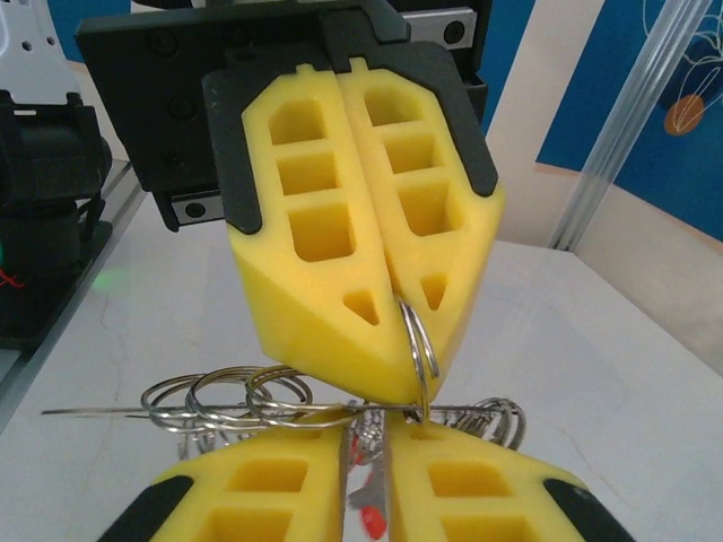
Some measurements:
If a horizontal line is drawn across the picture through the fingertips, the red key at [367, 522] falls below it.
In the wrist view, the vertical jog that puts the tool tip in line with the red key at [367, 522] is 17.9 centimeters down.
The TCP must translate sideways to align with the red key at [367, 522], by 0.3 centimeters right.
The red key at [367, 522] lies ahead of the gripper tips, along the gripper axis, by 9.8 centimeters.
